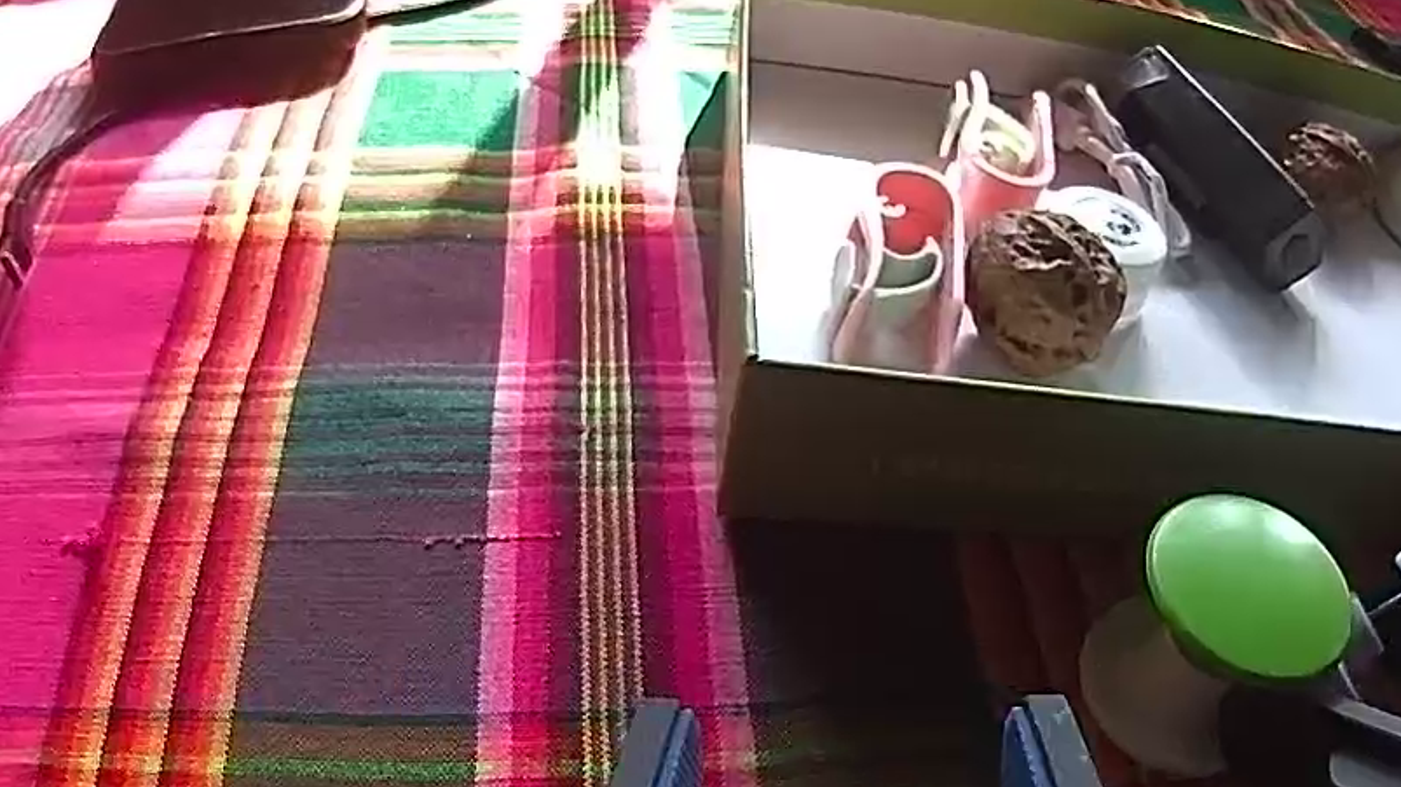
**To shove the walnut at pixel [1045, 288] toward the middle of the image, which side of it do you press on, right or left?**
right

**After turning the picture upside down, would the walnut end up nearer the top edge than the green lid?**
no

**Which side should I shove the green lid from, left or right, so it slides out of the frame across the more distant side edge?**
right

